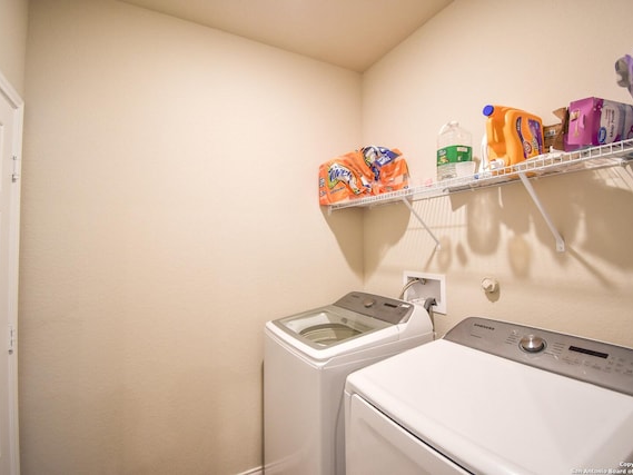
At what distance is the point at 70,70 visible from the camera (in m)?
1.34

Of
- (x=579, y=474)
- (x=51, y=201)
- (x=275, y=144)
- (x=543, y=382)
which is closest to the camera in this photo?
(x=579, y=474)

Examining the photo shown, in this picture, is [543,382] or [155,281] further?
[155,281]

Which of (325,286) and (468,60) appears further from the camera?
(325,286)

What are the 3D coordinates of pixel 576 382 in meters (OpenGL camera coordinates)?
(0.75, -0.42, -0.81)

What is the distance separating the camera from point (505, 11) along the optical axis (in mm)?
1294

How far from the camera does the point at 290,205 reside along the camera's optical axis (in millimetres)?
1861

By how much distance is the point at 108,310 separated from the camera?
1.38 m

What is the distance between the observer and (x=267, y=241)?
1.78 metres

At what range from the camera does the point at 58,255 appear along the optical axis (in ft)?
4.26

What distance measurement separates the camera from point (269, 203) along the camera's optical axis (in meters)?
1.79

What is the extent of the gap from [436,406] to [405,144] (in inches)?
60.0

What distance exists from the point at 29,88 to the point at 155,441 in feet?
6.22

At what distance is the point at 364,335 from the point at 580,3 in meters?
1.57

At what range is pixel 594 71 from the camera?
103cm

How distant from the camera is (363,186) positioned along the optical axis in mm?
1686

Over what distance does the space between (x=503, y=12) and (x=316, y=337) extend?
186 centimetres

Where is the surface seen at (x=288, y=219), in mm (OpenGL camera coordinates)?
(-194, 121, -1850)

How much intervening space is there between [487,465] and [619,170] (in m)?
1.08

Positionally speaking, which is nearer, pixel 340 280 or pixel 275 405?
pixel 275 405

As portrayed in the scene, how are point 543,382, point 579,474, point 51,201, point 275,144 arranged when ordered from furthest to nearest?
point 275,144
point 51,201
point 543,382
point 579,474

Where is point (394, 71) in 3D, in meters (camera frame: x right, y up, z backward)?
(0.53, 1.14, -1.89)

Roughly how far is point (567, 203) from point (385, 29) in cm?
144
